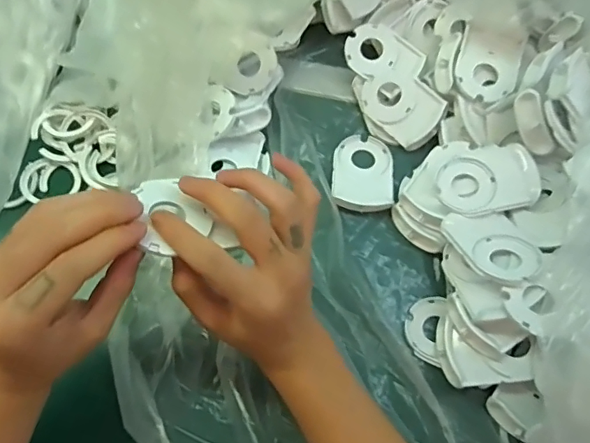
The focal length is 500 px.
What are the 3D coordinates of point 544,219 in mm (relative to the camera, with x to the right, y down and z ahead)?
(206, -2, 410)

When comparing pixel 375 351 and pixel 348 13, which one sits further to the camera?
pixel 348 13

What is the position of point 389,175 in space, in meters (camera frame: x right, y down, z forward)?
(0.092, -0.045, 0.480)

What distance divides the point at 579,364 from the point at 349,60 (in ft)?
1.117

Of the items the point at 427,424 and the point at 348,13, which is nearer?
the point at 427,424

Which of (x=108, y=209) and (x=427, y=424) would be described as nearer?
(x=108, y=209)

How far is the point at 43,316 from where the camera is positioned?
0.813 feet

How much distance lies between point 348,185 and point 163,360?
22.6cm

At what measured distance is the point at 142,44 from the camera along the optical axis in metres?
0.402

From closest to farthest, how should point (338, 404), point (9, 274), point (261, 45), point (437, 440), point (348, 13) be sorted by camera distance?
point (9, 274)
point (338, 404)
point (437, 440)
point (261, 45)
point (348, 13)

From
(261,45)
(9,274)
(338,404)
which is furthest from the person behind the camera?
(261,45)

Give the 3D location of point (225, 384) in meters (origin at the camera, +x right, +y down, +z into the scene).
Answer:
(-0.055, 0.129, 0.392)

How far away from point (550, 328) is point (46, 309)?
30.9 cm

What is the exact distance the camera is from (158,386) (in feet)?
1.248

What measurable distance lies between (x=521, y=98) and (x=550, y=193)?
86 mm

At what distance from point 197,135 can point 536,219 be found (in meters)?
0.296

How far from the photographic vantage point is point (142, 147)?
17.26 inches

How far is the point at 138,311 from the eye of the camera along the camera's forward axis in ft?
1.372

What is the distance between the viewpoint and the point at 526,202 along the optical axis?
42.1 cm

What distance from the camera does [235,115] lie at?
0.456m

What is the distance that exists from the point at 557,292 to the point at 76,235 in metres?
0.310

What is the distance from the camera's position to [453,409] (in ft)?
1.327

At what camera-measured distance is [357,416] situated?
0.339 metres
